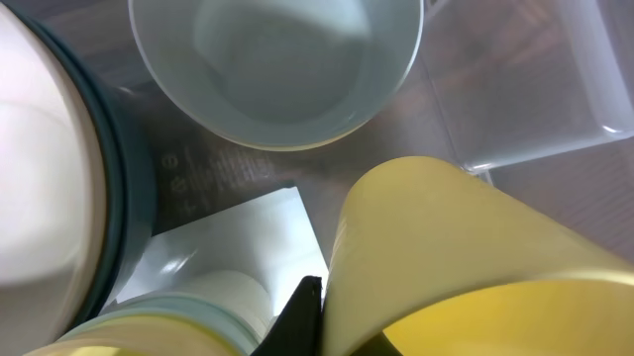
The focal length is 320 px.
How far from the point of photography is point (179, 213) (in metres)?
0.190

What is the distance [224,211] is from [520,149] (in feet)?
0.636

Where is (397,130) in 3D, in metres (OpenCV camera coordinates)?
(0.049, -0.031, 0.202)

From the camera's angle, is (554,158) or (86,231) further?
(554,158)

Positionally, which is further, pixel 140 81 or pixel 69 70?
pixel 140 81

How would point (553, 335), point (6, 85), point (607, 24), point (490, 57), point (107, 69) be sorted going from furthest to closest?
1. point (490, 57)
2. point (107, 69)
3. point (6, 85)
4. point (607, 24)
5. point (553, 335)

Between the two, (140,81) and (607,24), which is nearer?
(607,24)

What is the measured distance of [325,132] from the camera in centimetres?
15.1

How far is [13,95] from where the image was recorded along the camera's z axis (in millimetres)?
147

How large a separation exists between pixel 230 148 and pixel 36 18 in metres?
0.136

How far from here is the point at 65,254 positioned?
15.8cm

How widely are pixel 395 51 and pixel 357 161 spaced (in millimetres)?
69

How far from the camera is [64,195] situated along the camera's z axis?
159 millimetres

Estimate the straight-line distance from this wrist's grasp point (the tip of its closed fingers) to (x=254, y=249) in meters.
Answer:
0.103

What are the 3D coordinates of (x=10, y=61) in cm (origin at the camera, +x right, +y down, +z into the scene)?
(-12.5, -4.7, 12.9)

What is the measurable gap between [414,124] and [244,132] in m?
0.112

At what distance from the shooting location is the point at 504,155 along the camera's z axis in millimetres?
210

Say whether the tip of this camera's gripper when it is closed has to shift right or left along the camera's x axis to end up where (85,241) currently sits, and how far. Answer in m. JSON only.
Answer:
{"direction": "left", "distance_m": 0.072}

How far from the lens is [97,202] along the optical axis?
101 mm

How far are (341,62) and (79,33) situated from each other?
156 millimetres

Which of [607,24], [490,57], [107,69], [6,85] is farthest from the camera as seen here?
[490,57]

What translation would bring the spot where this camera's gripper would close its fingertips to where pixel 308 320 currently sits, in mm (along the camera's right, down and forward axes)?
(-1, -4, -28)

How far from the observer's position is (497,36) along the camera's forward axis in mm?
212

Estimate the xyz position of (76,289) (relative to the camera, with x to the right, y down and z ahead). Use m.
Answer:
(-0.076, 0.035, 0.100)

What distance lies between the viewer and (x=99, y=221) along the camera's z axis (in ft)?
0.335

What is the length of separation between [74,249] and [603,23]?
0.246m

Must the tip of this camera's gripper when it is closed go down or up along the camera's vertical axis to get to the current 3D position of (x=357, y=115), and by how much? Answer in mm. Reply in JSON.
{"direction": "up", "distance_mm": 63}
